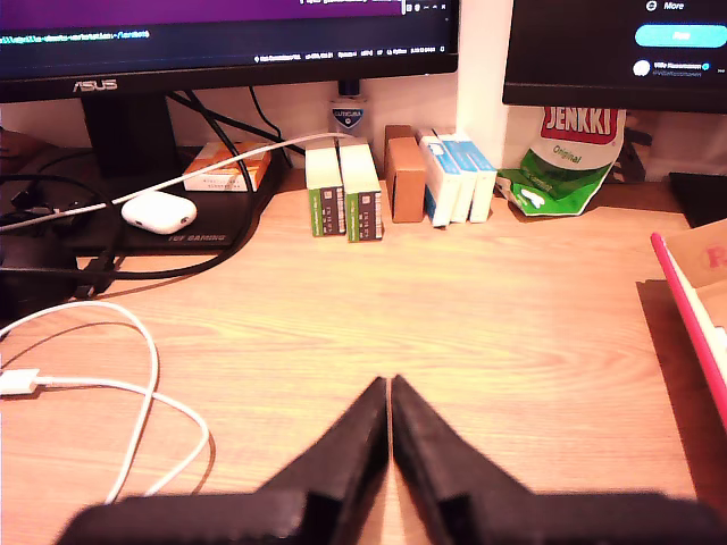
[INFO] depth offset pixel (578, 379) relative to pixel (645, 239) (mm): -150
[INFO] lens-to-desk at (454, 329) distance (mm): 361
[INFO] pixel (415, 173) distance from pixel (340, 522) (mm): 432
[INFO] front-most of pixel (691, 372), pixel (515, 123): pixel (691, 372)
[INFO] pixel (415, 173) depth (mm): 480
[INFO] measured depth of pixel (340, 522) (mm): 72
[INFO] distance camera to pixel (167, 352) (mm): 346
